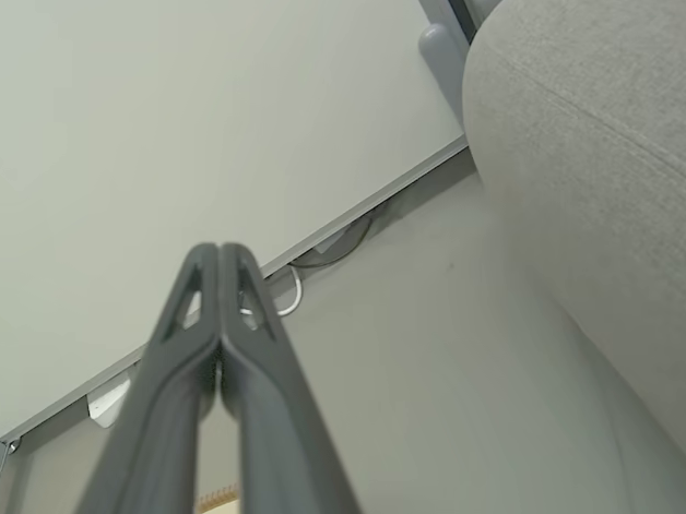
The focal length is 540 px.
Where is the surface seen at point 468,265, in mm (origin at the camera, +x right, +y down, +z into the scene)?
(153, 10, 724)

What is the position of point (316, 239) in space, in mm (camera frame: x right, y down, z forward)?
(-41, -26, 789)

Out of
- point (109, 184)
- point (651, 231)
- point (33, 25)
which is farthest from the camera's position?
point (109, 184)

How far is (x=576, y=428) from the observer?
1.770 feet

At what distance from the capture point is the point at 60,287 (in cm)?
70.6

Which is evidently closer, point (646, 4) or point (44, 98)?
point (646, 4)

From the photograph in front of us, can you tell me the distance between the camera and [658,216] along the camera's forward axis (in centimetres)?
26.0

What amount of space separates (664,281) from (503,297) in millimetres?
409

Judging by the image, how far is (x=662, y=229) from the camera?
25.9cm

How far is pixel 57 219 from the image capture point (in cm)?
64.7

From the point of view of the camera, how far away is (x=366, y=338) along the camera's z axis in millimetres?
722

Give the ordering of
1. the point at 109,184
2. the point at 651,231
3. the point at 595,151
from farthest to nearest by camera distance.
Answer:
the point at 109,184 → the point at 595,151 → the point at 651,231

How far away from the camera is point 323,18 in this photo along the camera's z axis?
615mm

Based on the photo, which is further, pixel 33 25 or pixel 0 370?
pixel 0 370

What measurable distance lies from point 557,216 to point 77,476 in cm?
81.3

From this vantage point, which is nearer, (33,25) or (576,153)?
(576,153)

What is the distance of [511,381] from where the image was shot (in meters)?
0.60

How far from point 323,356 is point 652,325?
1.599 ft

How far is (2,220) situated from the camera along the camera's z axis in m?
0.62

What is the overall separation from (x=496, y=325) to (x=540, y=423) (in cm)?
12.3

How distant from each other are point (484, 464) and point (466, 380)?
3.66 inches

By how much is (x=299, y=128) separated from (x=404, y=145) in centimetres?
15.0

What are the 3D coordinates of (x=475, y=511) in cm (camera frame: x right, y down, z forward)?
(11.7, 23.2, 52.9)
